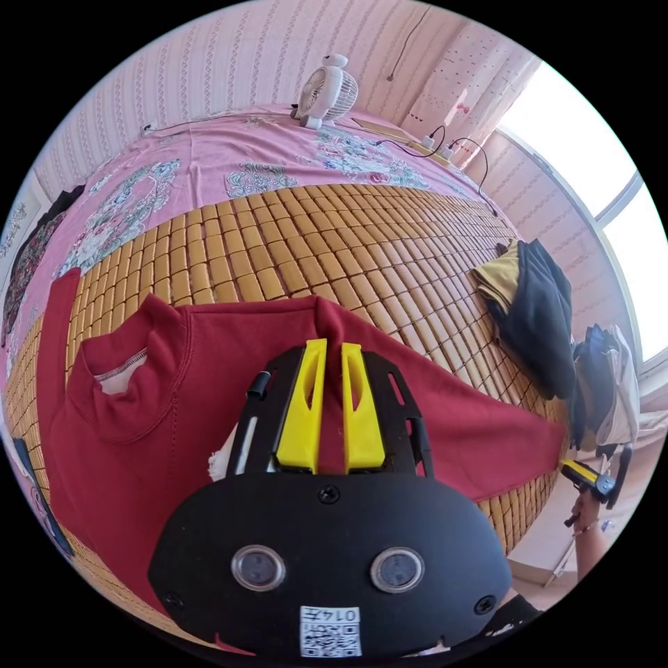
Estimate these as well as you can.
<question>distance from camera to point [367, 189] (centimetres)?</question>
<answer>Point [367, 189] sits about 28.2 centimetres away.</answer>
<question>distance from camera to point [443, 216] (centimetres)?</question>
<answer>Point [443, 216] sits about 31.5 centimetres away.</answer>
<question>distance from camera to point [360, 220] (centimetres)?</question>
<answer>Point [360, 220] sits about 24.5 centimetres away.</answer>
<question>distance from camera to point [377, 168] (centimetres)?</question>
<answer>Point [377, 168] sits about 32.6 centimetres away.</answer>
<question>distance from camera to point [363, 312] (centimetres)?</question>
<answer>Point [363, 312] sits about 19.6 centimetres away.</answer>
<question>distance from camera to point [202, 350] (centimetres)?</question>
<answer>Point [202, 350] sits about 14.1 centimetres away.</answer>
